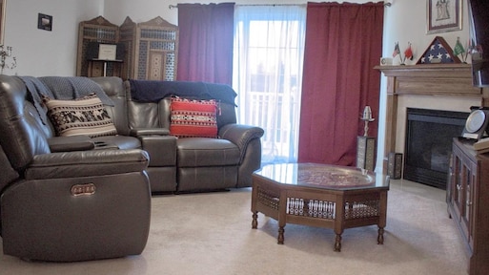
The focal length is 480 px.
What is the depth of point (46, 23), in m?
5.51
